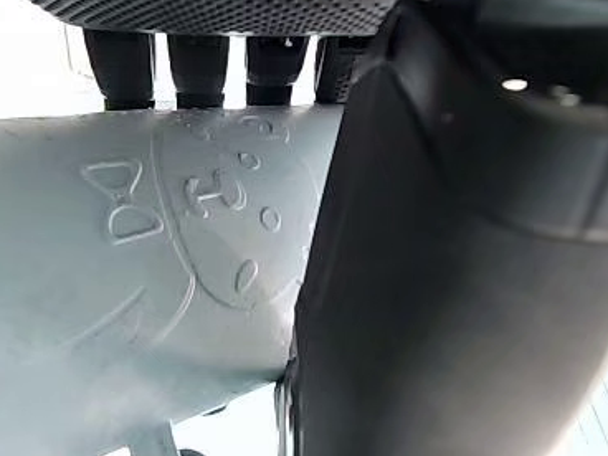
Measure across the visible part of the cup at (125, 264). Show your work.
True size ≈ 6.3 cm
Edge pixels: (116, 113), (136, 435)
Size in the image = √((136 - 116)² + (435 - 113)²) = 323 px
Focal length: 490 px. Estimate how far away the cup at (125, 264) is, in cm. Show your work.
Distance = focal length · true size / size in the image = 490 · 6.3 / 323 = 9.6 cm
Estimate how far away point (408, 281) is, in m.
0.056
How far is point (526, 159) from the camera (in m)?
0.046
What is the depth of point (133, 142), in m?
0.103
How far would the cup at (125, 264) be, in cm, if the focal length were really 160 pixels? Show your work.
Distance = focal length · true size / size in the image = 160 · 6.3 / 323 = 3.1 cm
